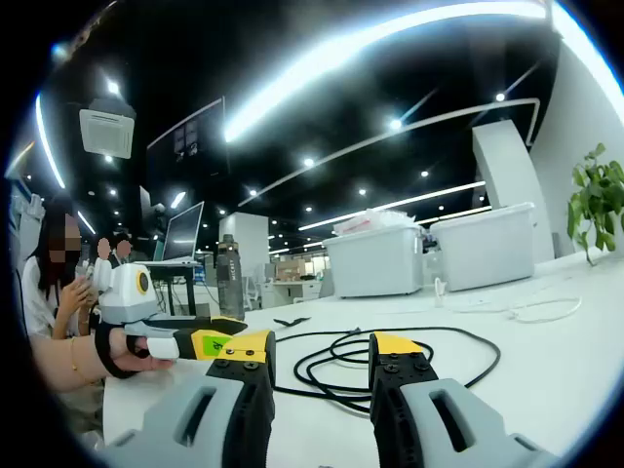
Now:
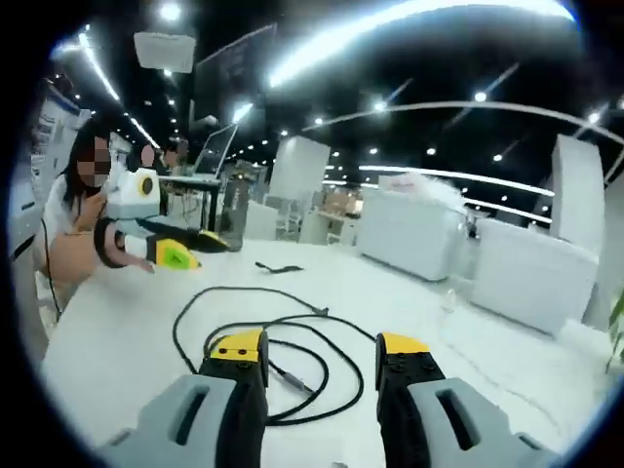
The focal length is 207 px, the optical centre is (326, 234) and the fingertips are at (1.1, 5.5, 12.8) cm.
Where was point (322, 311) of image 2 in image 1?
[355, 330]
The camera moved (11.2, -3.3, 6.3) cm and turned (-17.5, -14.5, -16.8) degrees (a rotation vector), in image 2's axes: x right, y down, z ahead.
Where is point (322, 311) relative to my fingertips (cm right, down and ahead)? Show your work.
Match in image 1: (355, 330)
Lens distortion: small
With the camera's turn undone = (355, 330) rotated by (17.5, 14.5, 16.8) degrees = (386, 276)
Parallax in x = 386 - 322 = 64 px
Pixels from centre = 386 - 326 = 60 px
Depth = (focal length × move right - pixels from centre × move ahead) / parallax = (207 × 11.2 - 60 × 6.3) / 64 = (2318.4 - 378) / 64 = 1940.4 / 64 = 30.3 cm
Right of the camera ≈ -0.6 cm
Down from the camera ≈ 11.9 cm
Offset = (right, down, depth) - fingertips = (-0.6, 11.9, 30.3) - (1.1, 5.5, 12.8) = (-1.7, 6.4, 17.5) cm
Would the fingertips close on that exact spot? no
